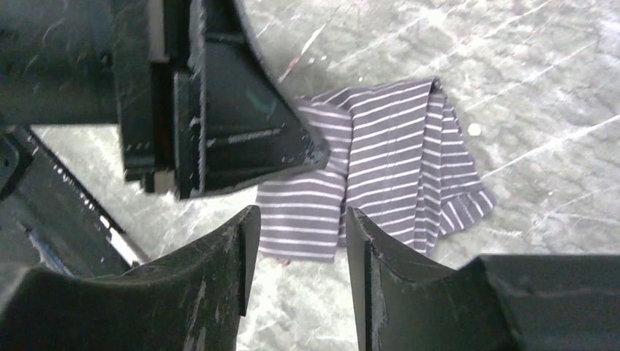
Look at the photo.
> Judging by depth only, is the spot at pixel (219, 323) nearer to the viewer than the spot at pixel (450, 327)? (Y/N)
N
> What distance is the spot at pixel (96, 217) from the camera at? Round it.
Approx. 0.26 m
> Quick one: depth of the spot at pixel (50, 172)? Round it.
Approx. 0.27 m
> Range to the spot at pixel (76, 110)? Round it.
Approx. 0.11 m
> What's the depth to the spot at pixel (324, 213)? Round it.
Approx. 0.19 m
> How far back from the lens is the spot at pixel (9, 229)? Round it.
Approx. 0.28 m
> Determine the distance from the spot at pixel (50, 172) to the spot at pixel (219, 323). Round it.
Approx. 0.27 m
